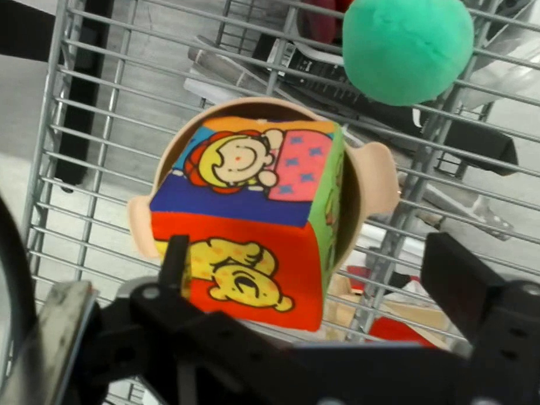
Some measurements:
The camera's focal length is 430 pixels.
measured depth of the surface at x=192, y=312 (millimeters) ... 96
depth of the round green ball (millimeters) ... 218
